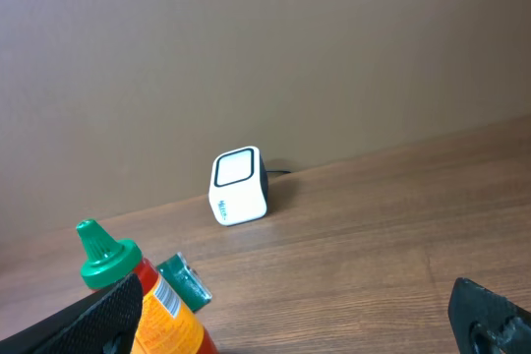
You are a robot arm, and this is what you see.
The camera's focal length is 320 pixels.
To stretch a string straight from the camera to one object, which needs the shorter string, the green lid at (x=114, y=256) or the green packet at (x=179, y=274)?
The green lid
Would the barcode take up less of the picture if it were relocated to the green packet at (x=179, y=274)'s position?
Yes
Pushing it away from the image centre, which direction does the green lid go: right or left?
Left
